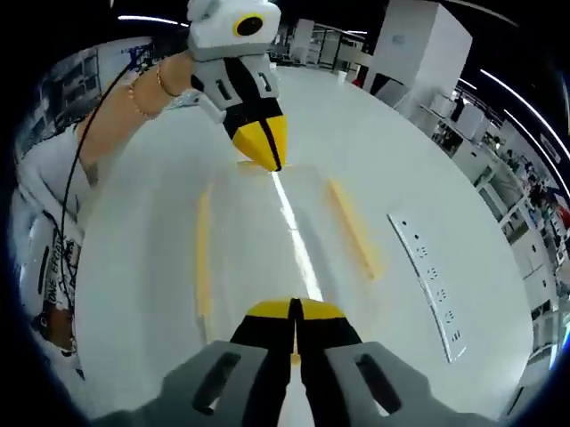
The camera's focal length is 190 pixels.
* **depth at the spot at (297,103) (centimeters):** 58.4
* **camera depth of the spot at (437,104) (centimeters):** 153.2
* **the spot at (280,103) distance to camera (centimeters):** 56.0
